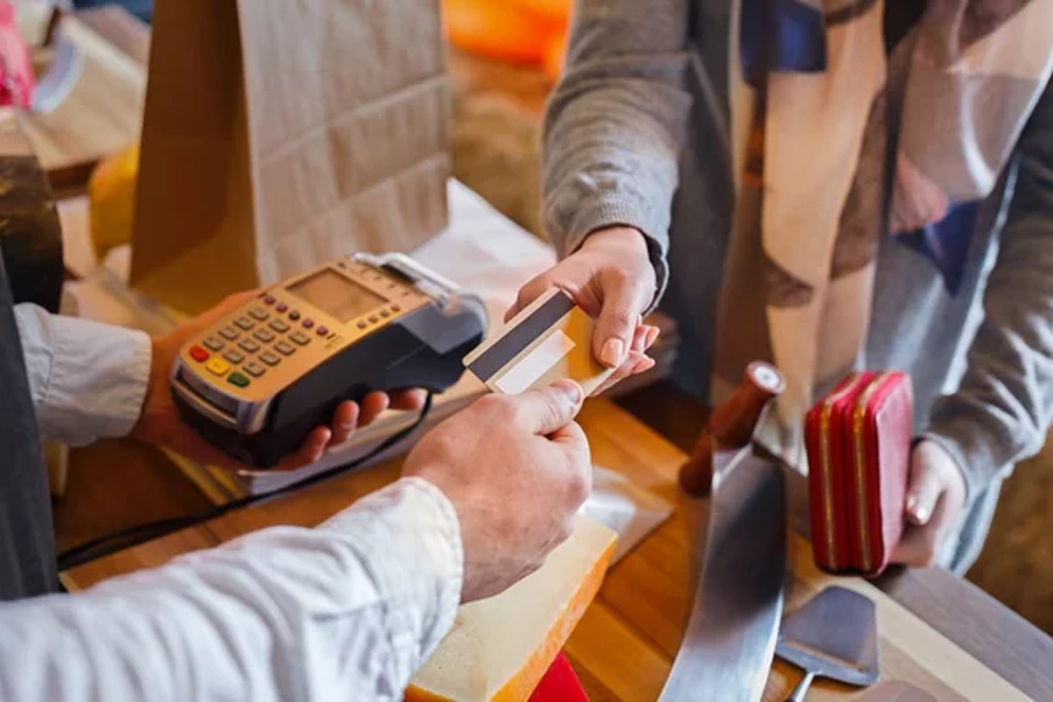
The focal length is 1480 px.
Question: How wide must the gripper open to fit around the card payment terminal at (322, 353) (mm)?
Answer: It measures about 75 millimeters.

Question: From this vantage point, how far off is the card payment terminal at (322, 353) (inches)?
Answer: Looks like 32.8 inches.

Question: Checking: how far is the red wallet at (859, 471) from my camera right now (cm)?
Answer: Close to 82.4 centimeters.

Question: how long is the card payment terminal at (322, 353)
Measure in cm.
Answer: 18.2 centimeters.

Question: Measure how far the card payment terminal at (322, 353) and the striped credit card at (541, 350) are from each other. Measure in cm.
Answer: Just about 13.7 centimeters.

